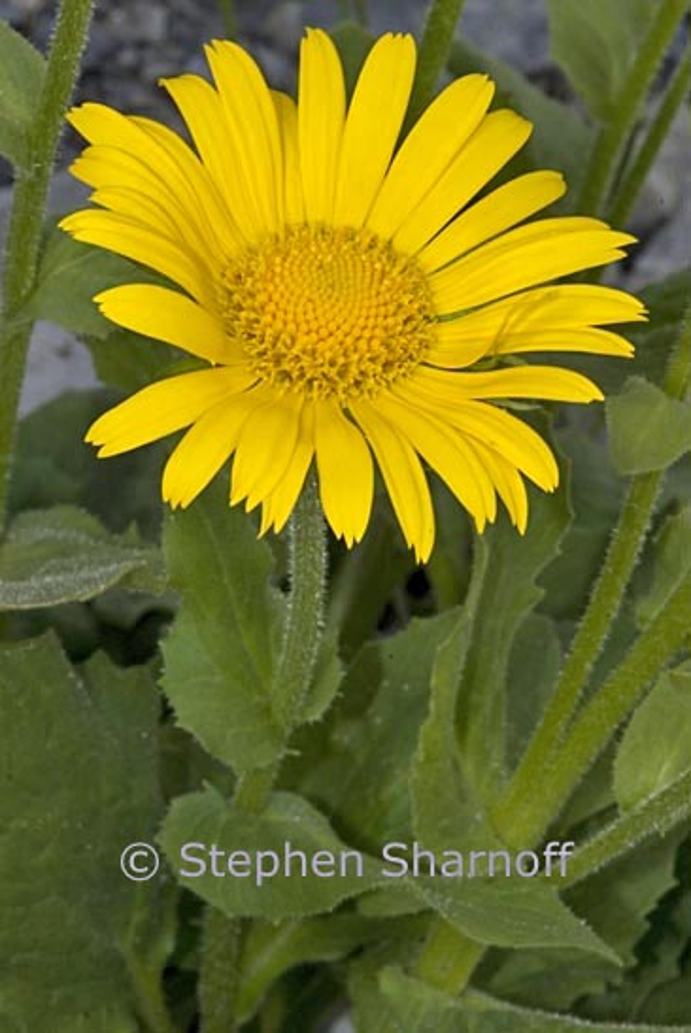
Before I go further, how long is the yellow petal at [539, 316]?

1.8 cm

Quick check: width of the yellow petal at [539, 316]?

0.4 cm

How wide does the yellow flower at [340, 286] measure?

5.2 cm

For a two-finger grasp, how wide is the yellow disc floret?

1.9 cm

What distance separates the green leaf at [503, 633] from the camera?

26.8 cm

